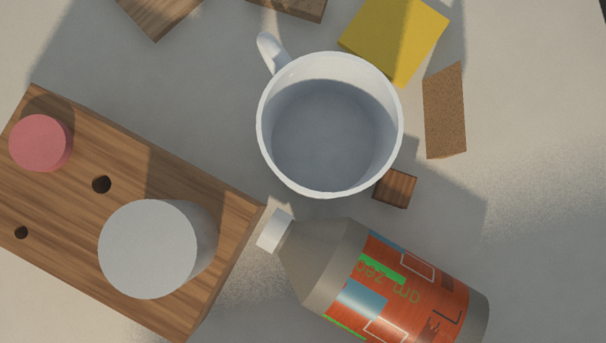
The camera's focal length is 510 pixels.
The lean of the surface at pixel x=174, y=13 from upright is 89°.
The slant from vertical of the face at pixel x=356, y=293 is 80°.
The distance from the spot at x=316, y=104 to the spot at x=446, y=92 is 3.8 inches.
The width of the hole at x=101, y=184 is 0.5 inches.
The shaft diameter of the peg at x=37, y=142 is 1.3 inches.
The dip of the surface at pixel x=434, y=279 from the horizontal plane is 51°.
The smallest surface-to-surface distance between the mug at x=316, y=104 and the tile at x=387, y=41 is 1.1 inches.
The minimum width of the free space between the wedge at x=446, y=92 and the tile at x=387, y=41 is 0.3 inches.
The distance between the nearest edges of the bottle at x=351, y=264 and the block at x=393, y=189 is 0.9 inches.
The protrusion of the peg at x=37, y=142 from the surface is 0.4 inches.
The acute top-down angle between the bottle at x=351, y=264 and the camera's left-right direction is 30°.
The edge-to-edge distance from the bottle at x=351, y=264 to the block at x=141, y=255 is 0.3 inches.
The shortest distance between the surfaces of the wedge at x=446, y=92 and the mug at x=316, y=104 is 1.4 inches.
